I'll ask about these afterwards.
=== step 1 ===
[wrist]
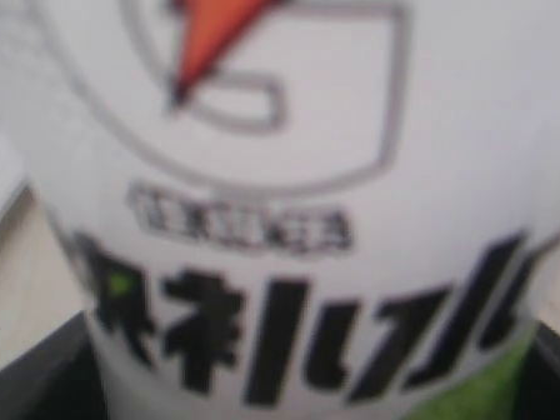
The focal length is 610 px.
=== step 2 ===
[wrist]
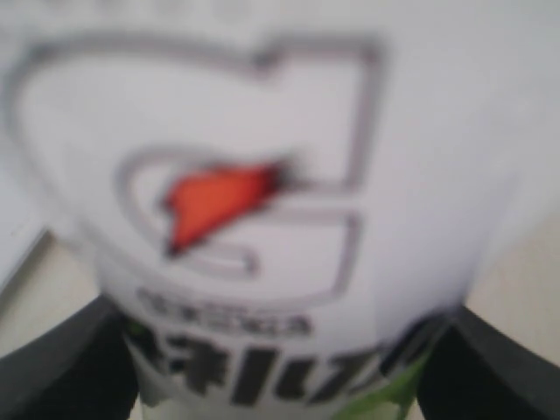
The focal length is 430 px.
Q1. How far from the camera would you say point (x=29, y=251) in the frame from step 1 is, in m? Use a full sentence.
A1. The estimated depth of point (x=29, y=251) in the frame from step 1 from the camera is 0.180 metres.

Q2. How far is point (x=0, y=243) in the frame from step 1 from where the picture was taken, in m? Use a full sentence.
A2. Point (x=0, y=243) in the frame from step 1 has a depth from the camera of 0.182 metres.

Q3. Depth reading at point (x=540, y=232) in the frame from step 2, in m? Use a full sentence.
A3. The z-distance from the camera to point (x=540, y=232) in the frame from step 2 is 0.179 metres.

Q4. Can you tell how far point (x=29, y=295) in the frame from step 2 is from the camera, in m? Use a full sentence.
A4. The camera sees point (x=29, y=295) in the frame from step 2 at a depth of 0.156 metres.

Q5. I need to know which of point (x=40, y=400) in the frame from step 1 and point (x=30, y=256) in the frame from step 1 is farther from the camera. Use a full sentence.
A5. Between point (x=40, y=400) in the frame from step 1 and point (x=30, y=256) in the frame from step 1, the object deeper in the scene is point (x=30, y=256) in the frame from step 1.

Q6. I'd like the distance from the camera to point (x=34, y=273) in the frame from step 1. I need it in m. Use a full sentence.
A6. The estimated depth of point (x=34, y=273) in the frame from step 1 from the camera is 0.175 metres.

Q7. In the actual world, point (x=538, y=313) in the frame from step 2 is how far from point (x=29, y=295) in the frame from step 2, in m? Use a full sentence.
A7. The distance from point (x=538, y=313) in the frame from step 2 to point (x=29, y=295) in the frame from step 2 is 0.182 metres.

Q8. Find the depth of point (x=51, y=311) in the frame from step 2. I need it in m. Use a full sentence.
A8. Measured from the camera, point (x=51, y=311) in the frame from step 2 is 0.152 metres away.

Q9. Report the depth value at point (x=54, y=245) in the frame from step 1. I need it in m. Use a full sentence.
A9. The depth of point (x=54, y=245) in the frame from step 1 is 0.181 metres.

